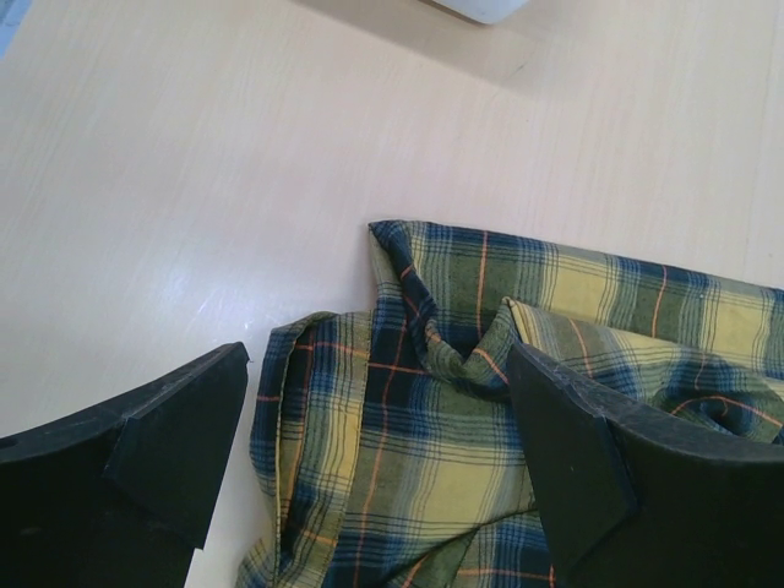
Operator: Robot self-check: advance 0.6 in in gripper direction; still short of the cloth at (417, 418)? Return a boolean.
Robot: true
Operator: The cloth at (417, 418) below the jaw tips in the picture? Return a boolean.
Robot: True.
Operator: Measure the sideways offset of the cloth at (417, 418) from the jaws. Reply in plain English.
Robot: Roughly 0.7 in right.
